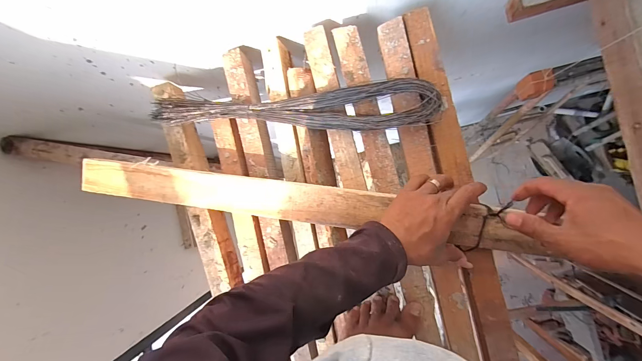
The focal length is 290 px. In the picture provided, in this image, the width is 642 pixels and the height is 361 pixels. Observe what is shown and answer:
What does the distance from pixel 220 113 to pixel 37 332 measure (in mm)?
727

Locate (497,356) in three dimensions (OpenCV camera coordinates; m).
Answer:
(0.257, 0.257, 0.425)

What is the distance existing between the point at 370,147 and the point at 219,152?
259mm

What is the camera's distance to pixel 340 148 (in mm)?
470

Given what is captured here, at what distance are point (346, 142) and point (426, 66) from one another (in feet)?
0.547

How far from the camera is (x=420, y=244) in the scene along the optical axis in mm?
358

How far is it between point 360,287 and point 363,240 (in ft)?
0.188

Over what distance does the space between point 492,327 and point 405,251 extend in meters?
0.208

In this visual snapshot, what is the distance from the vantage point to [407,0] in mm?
495

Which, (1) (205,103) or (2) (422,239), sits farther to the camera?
(1) (205,103)

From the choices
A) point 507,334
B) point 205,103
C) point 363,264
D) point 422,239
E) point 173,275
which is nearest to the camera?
point 363,264

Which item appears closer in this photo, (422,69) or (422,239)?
(422,239)

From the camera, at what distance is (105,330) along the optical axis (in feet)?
2.832

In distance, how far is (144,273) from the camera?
0.993m

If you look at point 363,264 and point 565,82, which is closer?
point 363,264

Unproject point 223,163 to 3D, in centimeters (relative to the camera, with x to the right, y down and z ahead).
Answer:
(-17.0, -2.9, 50.8)

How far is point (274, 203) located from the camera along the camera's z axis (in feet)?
1.479

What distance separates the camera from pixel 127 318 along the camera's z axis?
3.044 ft

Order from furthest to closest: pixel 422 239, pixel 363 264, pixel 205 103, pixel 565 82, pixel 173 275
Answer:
pixel 565 82 → pixel 173 275 → pixel 205 103 → pixel 422 239 → pixel 363 264

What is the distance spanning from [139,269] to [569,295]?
256.6 cm

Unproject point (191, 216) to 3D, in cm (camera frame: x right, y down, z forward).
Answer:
(-22.5, 6.4, 50.9)

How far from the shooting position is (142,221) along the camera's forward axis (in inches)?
38.69

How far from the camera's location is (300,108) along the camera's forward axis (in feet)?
1.541
